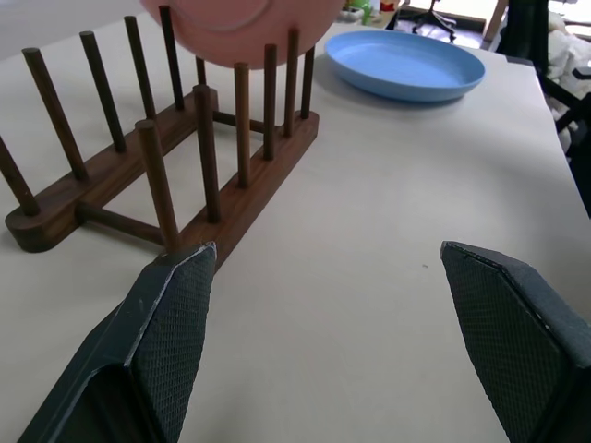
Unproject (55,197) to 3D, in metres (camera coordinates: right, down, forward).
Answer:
(-0.148, -0.016, 0.221)

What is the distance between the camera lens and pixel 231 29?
0.851 ft

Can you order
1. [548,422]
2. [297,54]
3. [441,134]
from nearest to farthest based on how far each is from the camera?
1. [548,422]
2. [297,54]
3. [441,134]

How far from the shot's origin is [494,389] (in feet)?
0.25

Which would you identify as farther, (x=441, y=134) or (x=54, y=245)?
(x=441, y=134)

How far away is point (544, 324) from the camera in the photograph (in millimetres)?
62

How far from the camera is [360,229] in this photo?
0.791 ft

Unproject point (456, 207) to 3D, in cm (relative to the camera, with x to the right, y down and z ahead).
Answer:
(11.8, -1.2, 26.6)

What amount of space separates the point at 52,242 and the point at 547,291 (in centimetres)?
23.9

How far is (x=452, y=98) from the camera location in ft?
1.32

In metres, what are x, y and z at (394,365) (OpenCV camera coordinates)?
(0.046, 0.067, 0.171)

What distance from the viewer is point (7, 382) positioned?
15.4 cm

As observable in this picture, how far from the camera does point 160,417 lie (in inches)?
2.51

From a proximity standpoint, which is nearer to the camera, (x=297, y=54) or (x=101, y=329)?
(x=101, y=329)

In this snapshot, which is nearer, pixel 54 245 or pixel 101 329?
pixel 101 329

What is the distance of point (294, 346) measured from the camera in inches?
6.84

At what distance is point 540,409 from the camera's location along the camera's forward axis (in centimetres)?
6.3

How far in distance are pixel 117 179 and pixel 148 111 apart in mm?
63

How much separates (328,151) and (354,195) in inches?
2.34

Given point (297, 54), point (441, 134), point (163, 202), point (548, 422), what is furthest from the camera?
point (441, 134)

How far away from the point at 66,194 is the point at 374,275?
19.5cm

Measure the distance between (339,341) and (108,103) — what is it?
8.15 inches

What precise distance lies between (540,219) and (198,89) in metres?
0.25
